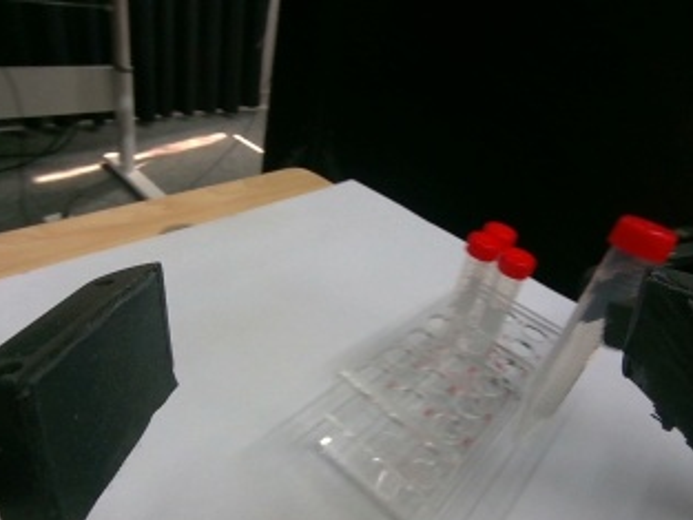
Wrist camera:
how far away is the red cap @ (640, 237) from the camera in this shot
180 mm.
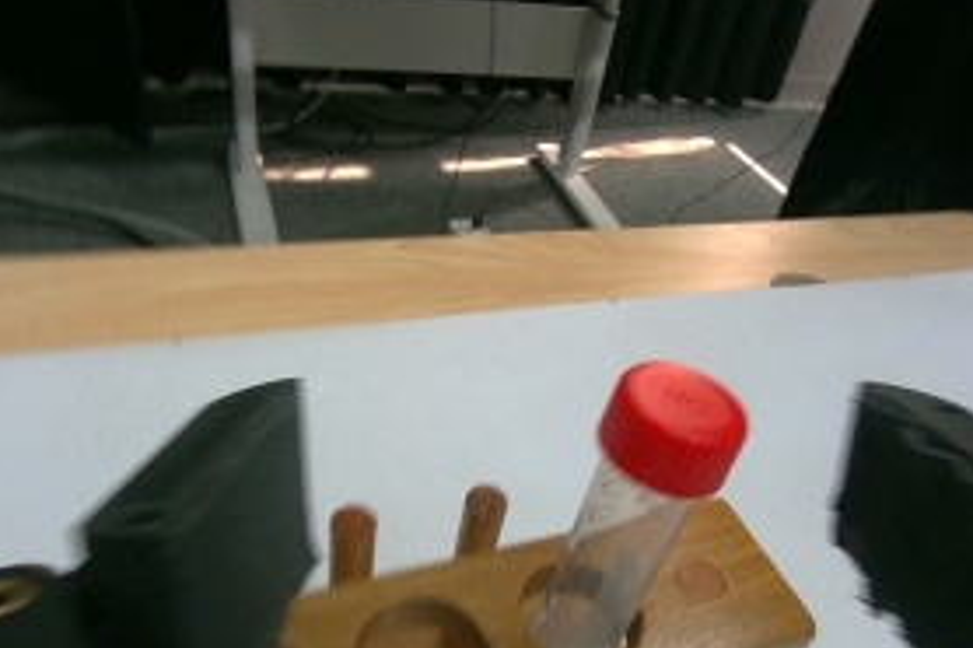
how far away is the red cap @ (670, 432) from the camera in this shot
108 mm.
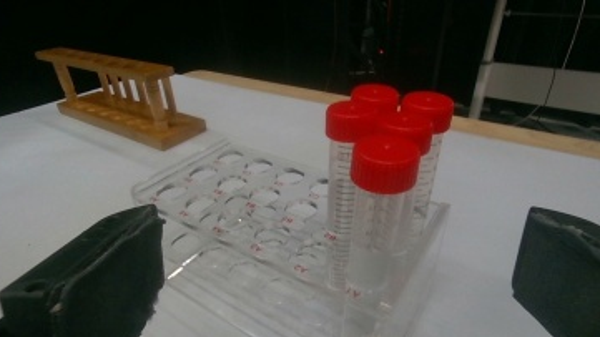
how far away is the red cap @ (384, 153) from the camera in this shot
111 mm.
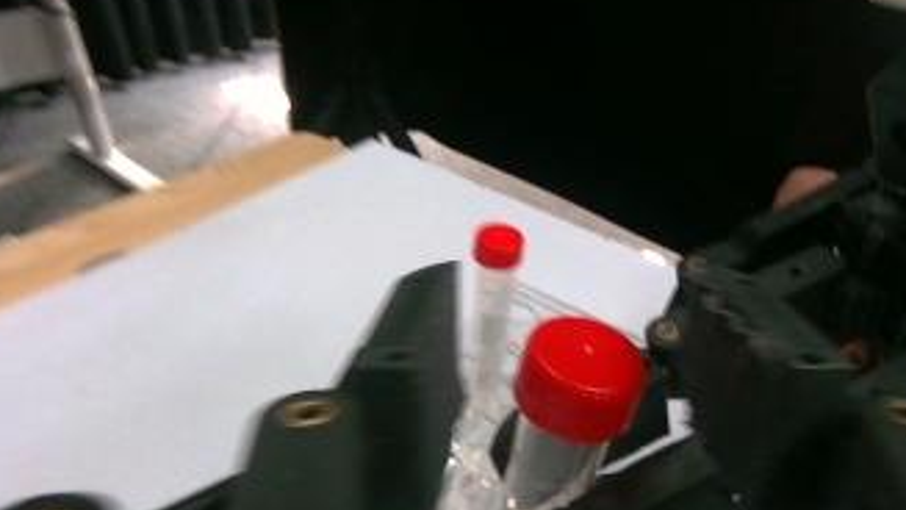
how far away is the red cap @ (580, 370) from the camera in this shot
97 mm.
